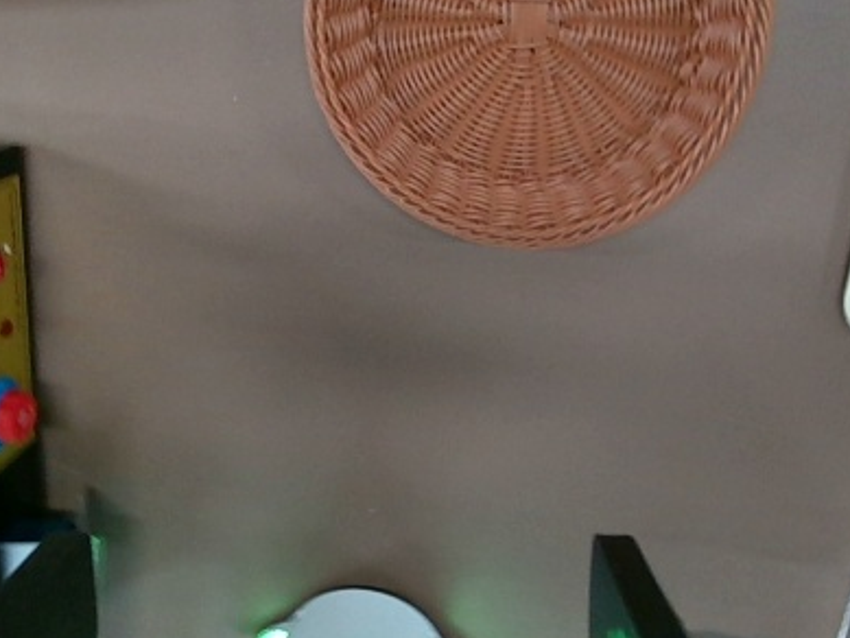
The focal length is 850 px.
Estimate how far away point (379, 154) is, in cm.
58.5
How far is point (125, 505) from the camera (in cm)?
75.3
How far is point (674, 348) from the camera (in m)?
0.64
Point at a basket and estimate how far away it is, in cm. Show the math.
Location: (540, 1)
Opposite edges: (307, 6), (770, 6)
Size in pixels = 770 - 307 = 463 px
True size ≈ 28.9 cm
Distance = focal length × true size / size in pixels = 850 × 28.9 / 463 = 53.1 cm
